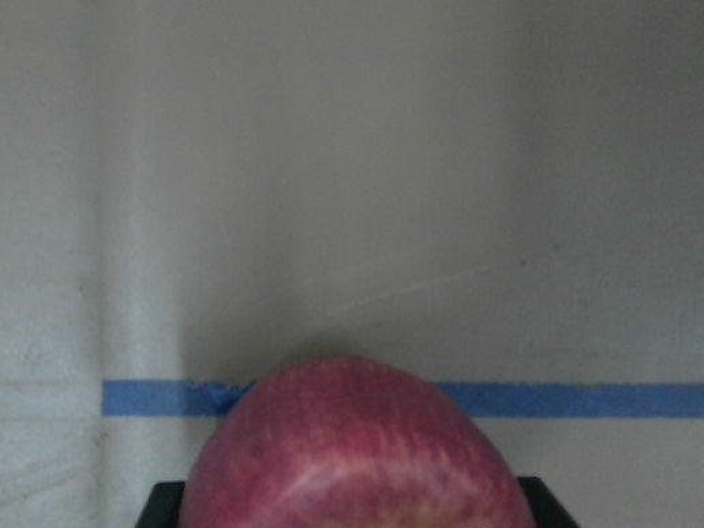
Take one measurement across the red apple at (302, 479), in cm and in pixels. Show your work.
Physical span ≈ 7.1 cm
Edge pixels: (187, 479), (515, 479)
Span in pixels = 515 − 187 = 328 px
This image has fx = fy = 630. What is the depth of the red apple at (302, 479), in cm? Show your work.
Depth = focal length × physical span / span in pixels = 630 × 7.1 / 328 = 13.6 cm
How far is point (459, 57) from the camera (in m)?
0.160
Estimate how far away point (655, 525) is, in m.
0.182
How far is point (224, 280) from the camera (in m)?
0.165
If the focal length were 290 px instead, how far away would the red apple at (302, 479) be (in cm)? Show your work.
Depth = focal length × physical span / span in pixels = 290 × 7.1 / 328 = 6.3 cm
